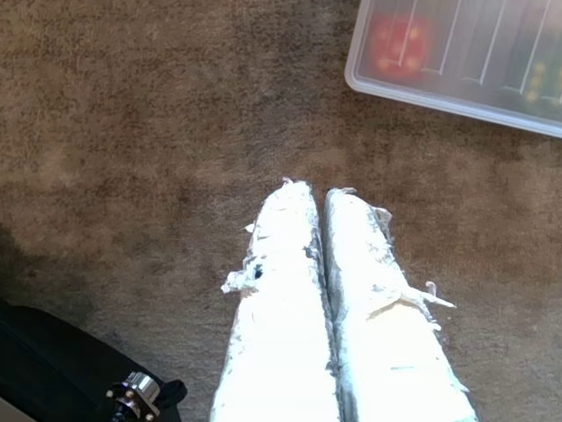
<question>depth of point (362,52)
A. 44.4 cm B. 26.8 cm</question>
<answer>A</answer>
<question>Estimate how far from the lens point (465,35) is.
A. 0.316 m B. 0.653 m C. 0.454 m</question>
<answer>C</answer>
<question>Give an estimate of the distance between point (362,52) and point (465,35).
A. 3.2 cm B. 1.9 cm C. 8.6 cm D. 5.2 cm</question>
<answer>C</answer>
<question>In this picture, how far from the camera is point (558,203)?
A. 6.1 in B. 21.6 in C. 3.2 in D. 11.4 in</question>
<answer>B</answer>
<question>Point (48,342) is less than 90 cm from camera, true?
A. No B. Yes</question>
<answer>B</answer>
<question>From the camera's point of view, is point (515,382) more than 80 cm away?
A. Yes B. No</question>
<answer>B</answer>
